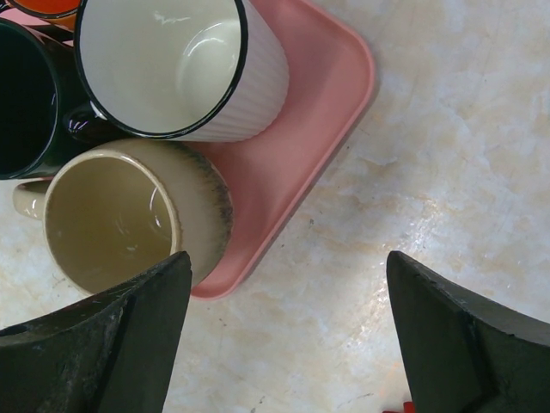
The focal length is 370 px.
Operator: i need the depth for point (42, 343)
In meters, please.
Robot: 0.064 meters.
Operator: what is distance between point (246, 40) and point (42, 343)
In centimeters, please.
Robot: 14.2 centimeters.
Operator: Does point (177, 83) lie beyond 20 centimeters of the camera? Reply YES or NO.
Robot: YES.
